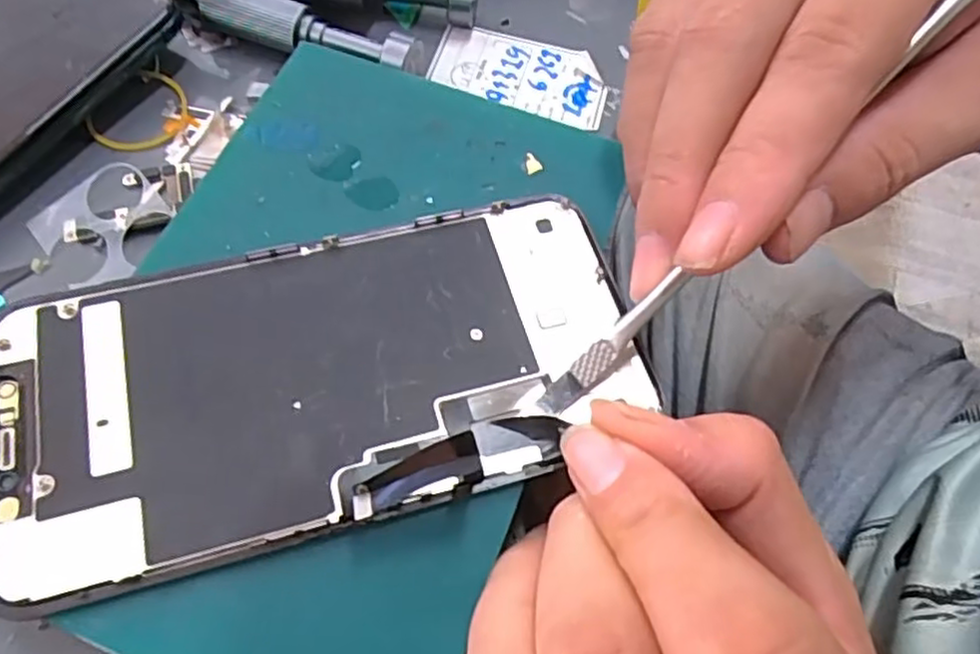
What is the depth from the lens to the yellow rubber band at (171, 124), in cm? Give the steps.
Edges: (95, 142), (181, 87)
True size parallel to the image plane ~ 3.2 cm
Apparent size = sqrt((181 - 95)**2 + (142 - 87)**2) = 102 px
Focal length ~ 700 px
Depth = focal length * true size / apparent size = 700 * 3.2 / 102 = 22.0 cm
